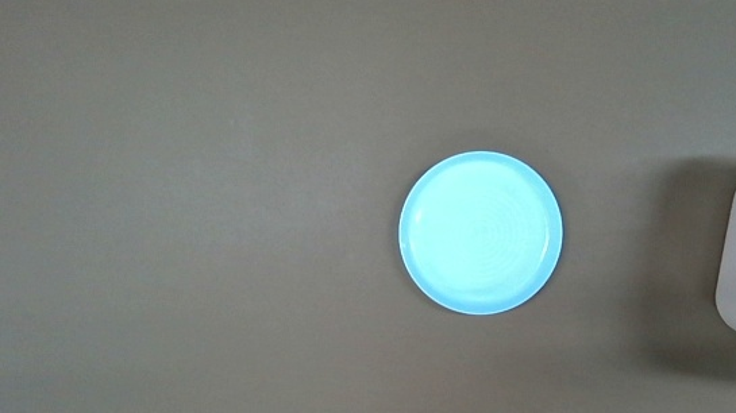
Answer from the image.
is the blue plate at (x=481, y=232) more than 8.9 cm across
Yes
Is it left or right that the blue plate at (x=481, y=232) needs to move in order to be horizontally centred in the image?
left
